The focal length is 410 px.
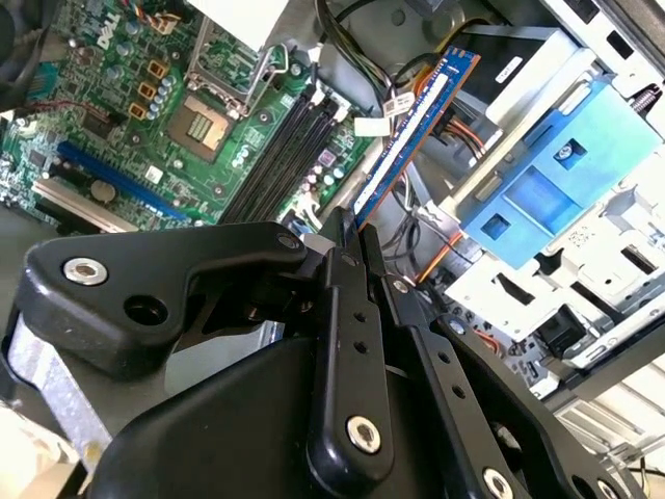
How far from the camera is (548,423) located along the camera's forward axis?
85 mm

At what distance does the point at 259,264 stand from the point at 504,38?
0.601 feet

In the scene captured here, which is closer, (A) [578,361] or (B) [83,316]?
(B) [83,316]

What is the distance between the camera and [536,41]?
0.173 meters

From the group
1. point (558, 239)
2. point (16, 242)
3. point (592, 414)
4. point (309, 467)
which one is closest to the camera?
point (309, 467)

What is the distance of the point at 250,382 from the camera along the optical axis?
2.83 inches

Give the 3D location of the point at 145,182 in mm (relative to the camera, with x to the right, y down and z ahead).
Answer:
(-157, -56, 347)

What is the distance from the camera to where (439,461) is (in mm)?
70

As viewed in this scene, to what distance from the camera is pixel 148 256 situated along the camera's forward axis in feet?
0.266

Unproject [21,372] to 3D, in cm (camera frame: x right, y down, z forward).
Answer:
(-5.6, 2.2, 7.3)

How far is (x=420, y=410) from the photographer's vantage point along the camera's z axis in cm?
8.1

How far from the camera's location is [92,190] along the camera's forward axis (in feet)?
1.132

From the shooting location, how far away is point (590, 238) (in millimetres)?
206

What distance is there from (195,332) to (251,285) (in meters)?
0.017

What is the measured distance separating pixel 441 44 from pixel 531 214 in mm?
166

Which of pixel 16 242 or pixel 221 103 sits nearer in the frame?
pixel 221 103

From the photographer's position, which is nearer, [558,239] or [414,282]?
[558,239]

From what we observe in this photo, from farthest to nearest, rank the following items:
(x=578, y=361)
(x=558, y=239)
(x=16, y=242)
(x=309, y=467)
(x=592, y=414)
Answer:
1. (x=592, y=414)
2. (x=16, y=242)
3. (x=578, y=361)
4. (x=558, y=239)
5. (x=309, y=467)

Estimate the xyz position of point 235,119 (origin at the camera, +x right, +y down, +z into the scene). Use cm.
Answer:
(-7.5, -10.1, 32.0)

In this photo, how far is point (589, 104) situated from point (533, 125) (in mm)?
22

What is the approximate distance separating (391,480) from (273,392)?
24 millimetres

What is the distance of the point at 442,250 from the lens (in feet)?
1.024

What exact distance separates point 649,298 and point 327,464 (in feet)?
0.770
